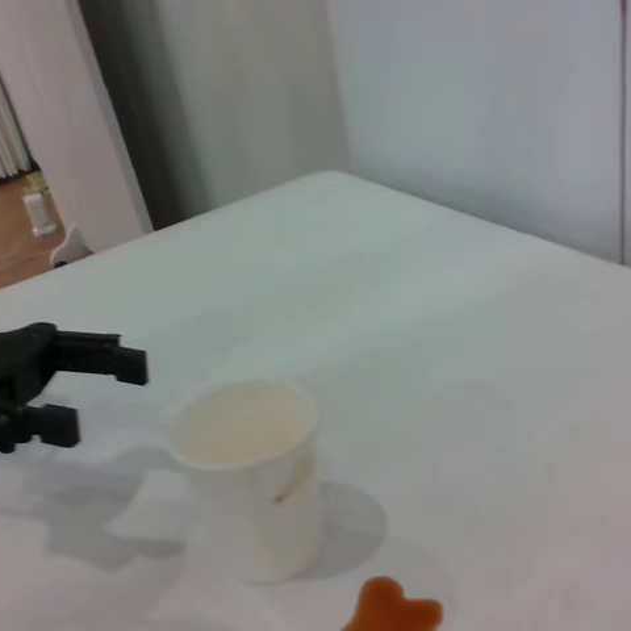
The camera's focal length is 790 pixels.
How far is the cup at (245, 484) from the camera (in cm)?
38.9
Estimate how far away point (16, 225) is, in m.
2.822
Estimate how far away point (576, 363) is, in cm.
51.5
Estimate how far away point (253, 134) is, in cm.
139.5
